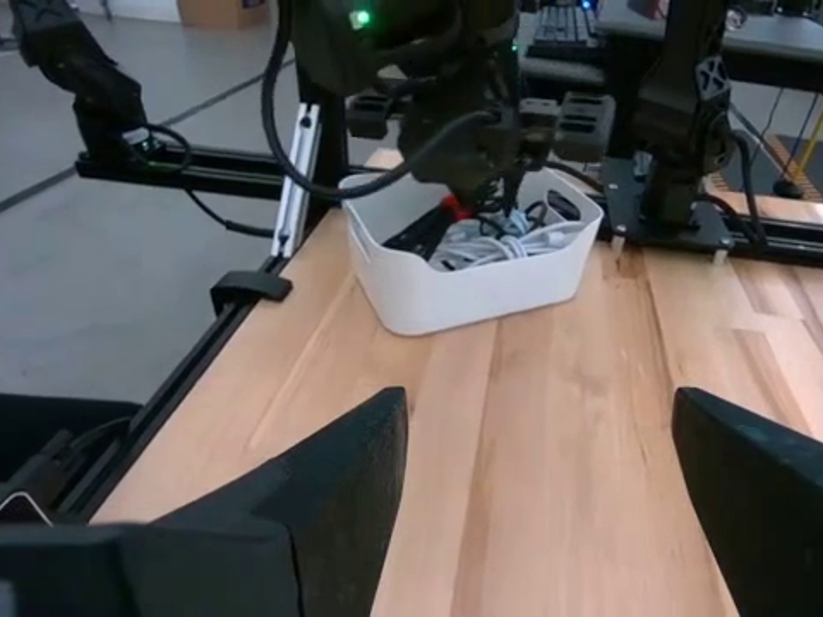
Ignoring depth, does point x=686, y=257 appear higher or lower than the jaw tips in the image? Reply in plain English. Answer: Point x=686, y=257 is higher in the image.
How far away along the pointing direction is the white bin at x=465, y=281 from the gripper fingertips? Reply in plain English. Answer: In the pointing direction, the distance still to close between the jaws and the white bin at x=465, y=281 is 30.7 centimeters.
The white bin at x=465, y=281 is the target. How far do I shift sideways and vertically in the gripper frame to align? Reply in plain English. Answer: The alignment correction needed for the white bin at x=465, y=281 in the gripper's frame is 3.4 centimeters to the left and 7.1 centimeters down.
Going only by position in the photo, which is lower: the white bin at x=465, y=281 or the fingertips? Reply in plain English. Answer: In the photo, the fingertips appear lower than the white bin at x=465, y=281.
